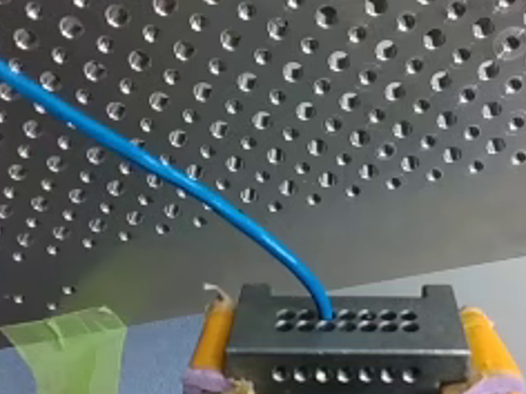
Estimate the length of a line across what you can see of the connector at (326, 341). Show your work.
Physical span ≈ 4.1 cm
Endpoints: (228, 341), (466, 341)
Apparent span = 466 − 228 = 238 px
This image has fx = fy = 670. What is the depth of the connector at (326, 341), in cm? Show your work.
Distance from the camera = focal length × physical span ÷ apparent span = 670 × 4.1 ÷ 238 = 11.5 cm
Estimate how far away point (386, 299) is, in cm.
12.6
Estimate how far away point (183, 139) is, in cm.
30.9
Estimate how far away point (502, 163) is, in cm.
31.8
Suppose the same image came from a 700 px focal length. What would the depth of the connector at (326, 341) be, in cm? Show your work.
Distance from the camera = focal length × physical span ÷ apparent span = 700 × 4.1 ÷ 238 = 12.1 cm
